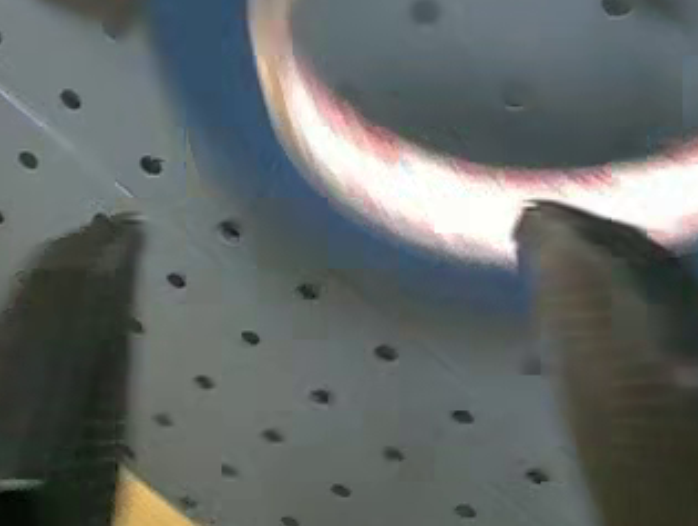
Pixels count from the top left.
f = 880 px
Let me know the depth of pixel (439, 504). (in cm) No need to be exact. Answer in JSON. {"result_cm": 25}
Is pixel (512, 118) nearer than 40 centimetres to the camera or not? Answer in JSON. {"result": true}
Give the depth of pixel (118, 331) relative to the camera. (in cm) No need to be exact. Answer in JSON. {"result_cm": 9}
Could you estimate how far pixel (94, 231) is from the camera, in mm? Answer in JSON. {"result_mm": 94}
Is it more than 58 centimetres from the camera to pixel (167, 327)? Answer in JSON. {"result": false}
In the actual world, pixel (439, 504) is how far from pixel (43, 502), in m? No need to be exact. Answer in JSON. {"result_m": 0.20}
